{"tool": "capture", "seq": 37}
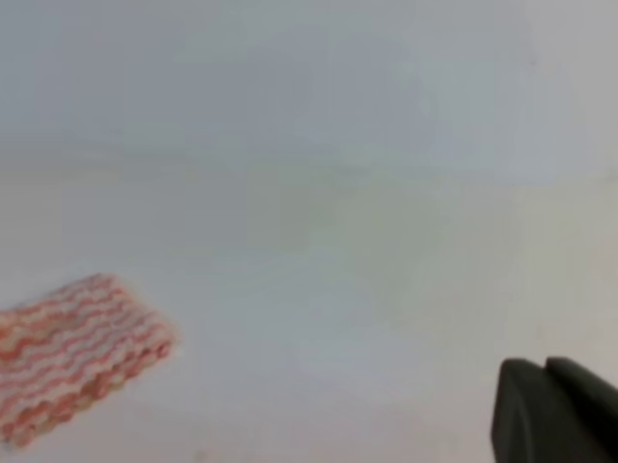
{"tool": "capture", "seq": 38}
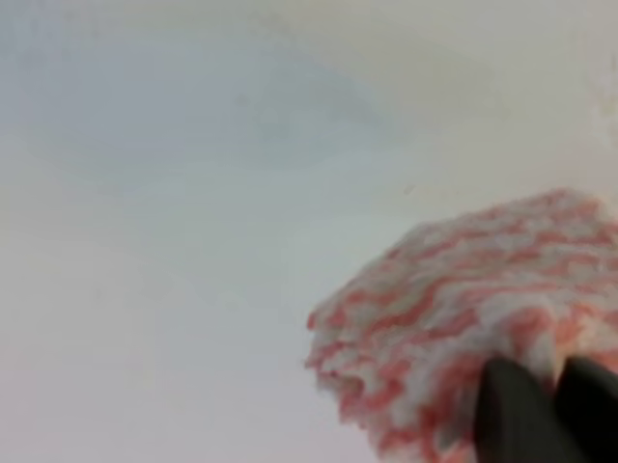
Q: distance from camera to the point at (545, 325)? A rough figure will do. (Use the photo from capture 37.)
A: 40 cm
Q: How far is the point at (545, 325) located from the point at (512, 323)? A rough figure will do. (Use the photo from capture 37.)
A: 2 cm
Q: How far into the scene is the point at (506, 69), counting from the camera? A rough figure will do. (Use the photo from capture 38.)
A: 33 cm
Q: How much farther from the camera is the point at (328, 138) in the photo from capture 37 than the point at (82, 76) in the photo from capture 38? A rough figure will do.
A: 23 cm
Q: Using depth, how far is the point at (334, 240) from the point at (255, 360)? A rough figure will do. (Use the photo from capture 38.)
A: 8 cm
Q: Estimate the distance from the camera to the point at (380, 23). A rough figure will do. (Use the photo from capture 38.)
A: 34 cm
